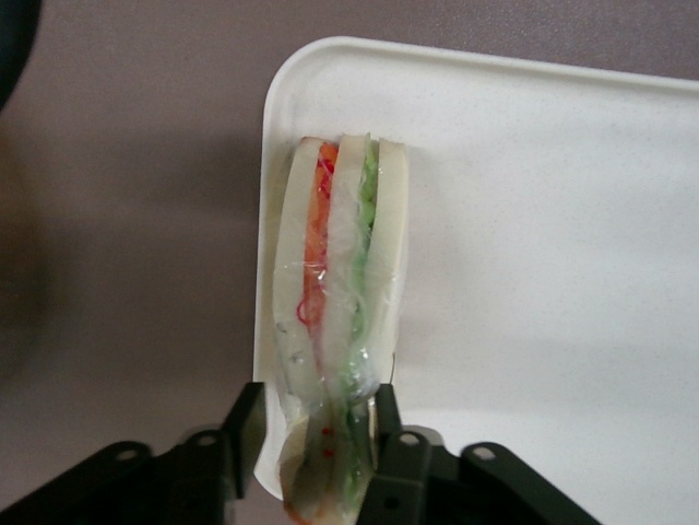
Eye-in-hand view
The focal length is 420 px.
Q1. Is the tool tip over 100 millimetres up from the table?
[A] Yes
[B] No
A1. B

